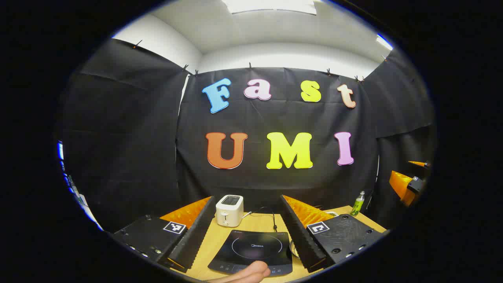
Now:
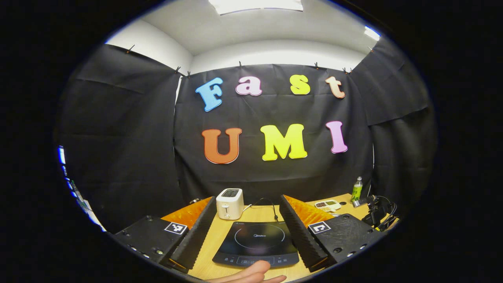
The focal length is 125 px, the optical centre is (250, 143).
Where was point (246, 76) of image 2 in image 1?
[255, 78]
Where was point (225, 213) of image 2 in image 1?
[224, 220]
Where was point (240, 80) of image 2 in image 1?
[249, 83]
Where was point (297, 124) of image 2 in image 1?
[305, 133]
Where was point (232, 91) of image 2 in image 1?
[239, 94]
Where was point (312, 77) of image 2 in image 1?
[323, 84]
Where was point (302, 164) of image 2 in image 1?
[307, 175]
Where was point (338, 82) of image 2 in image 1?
[350, 91]
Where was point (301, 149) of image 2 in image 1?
[307, 159]
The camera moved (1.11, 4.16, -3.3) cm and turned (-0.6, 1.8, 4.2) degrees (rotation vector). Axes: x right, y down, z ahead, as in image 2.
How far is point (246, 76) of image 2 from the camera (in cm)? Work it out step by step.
Match in image 1: (255, 78)
Lens distortion: too large to triangulate
Depth: about 101.1 cm
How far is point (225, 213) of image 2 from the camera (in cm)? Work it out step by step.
Match in image 1: (224, 220)
Lens distortion: too large to triangulate
Depth: about 53.9 cm
